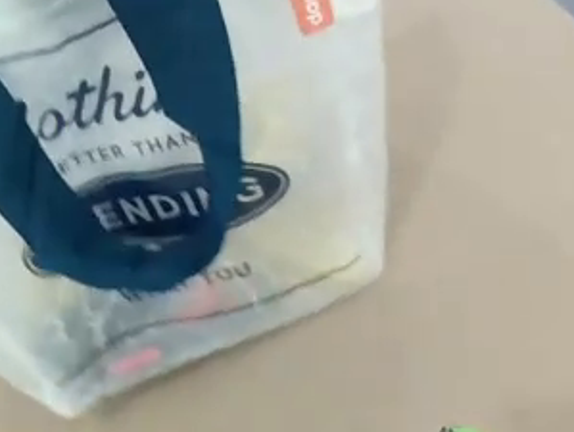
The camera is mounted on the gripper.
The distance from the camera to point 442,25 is 0.51 metres.
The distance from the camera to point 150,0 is 0.26 metres.
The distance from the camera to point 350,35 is 0.31 metres.
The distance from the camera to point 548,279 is 0.43 metres.
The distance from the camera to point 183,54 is 0.28 metres.
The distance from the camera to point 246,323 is 0.46 metres.
